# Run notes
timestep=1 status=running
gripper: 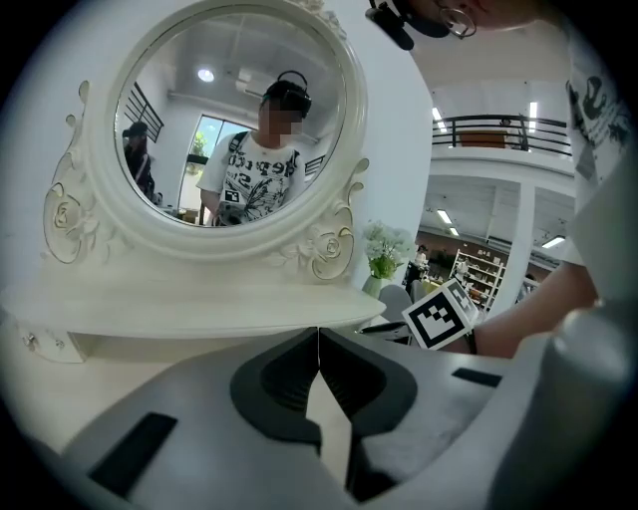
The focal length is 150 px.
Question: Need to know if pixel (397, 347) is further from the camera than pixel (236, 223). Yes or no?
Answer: No.

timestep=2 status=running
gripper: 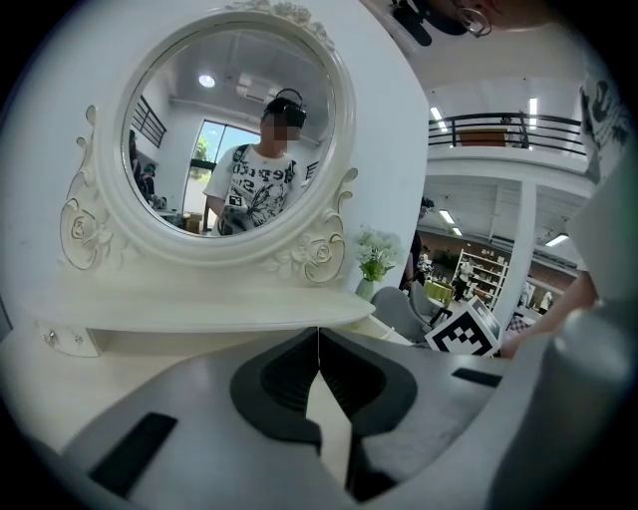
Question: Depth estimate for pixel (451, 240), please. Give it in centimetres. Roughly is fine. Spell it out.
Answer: Three hundred seventy-one centimetres.

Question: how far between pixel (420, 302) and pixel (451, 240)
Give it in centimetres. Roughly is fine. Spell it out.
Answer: Four hundred thirty centimetres.

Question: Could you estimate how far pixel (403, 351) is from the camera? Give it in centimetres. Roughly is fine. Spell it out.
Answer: Seven centimetres.

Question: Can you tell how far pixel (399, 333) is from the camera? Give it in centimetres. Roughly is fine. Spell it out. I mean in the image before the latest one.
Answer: Twenty-two centimetres.

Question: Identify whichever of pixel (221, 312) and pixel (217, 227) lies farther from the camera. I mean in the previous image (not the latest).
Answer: Pixel (217, 227).

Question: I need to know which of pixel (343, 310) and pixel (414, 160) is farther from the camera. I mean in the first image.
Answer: Pixel (414, 160).

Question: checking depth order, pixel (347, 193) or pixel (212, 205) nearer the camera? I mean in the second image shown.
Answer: Pixel (212, 205).

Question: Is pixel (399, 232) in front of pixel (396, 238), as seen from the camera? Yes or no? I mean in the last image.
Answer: No.

